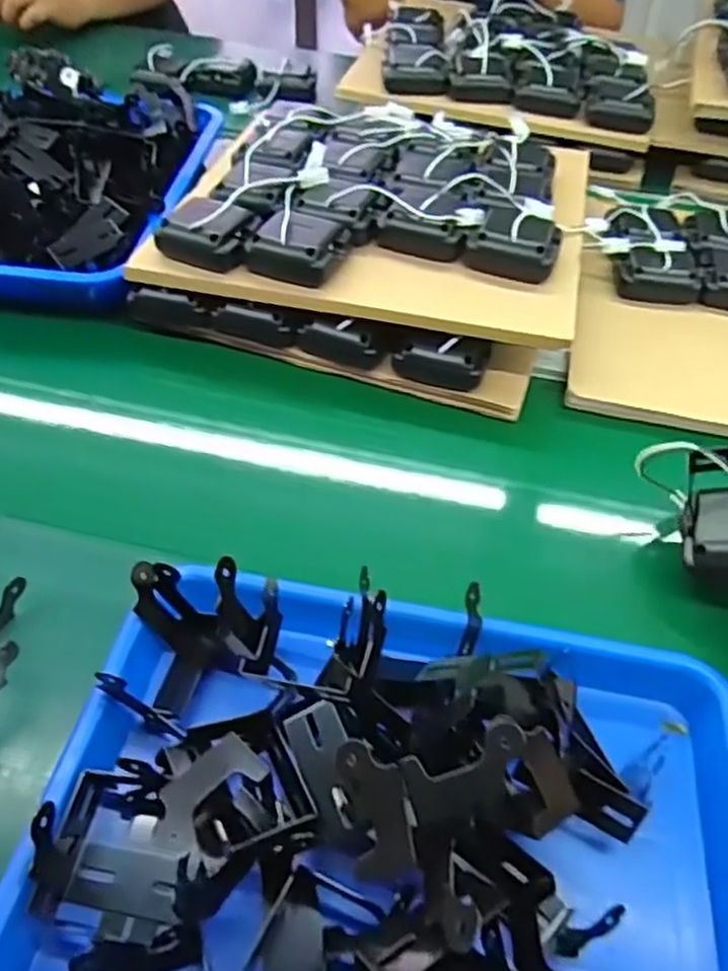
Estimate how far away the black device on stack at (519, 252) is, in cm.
57.2
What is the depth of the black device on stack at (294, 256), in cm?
55.8
